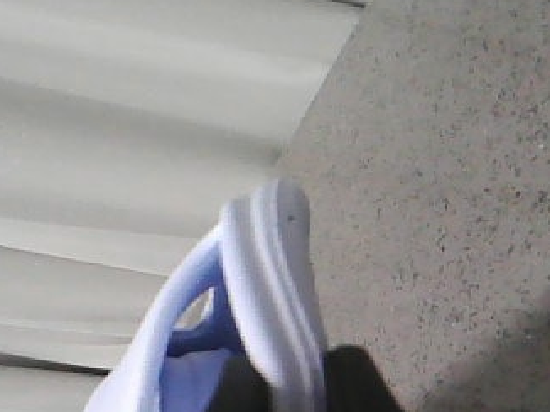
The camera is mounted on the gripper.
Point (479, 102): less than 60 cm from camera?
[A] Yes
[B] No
A
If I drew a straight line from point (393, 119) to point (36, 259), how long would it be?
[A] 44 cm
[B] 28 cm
A
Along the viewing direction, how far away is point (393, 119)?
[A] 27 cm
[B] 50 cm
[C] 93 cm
B
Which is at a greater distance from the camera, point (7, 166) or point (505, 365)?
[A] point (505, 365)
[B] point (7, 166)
B
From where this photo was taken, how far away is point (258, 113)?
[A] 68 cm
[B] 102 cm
A
